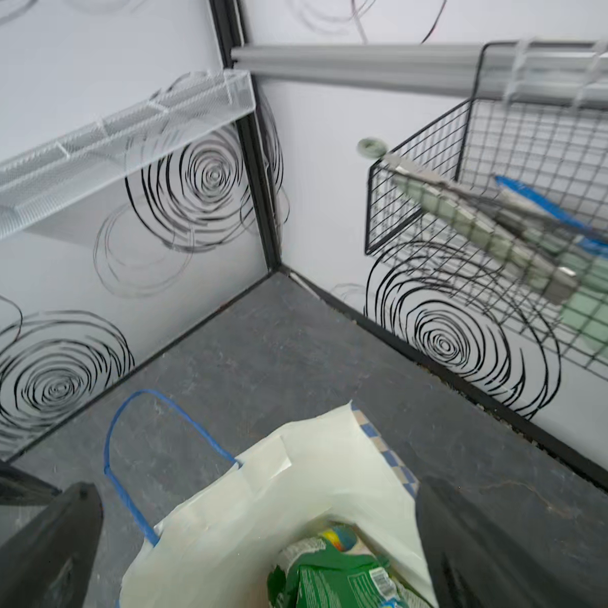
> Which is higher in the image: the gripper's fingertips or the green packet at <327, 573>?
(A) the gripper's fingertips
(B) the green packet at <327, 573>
A
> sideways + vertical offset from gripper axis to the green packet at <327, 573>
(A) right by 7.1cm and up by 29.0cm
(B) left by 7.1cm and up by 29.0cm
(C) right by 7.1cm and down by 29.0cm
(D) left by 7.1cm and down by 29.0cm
C
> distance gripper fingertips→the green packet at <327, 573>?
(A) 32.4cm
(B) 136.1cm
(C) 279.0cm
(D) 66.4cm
A
